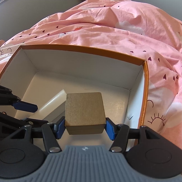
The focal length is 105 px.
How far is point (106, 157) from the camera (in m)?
0.049
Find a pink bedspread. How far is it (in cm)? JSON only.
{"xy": [115, 35], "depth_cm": 34.3}
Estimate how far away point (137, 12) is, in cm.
29.8
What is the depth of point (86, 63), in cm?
21.5
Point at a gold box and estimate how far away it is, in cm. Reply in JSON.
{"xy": [84, 107], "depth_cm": 12.9}
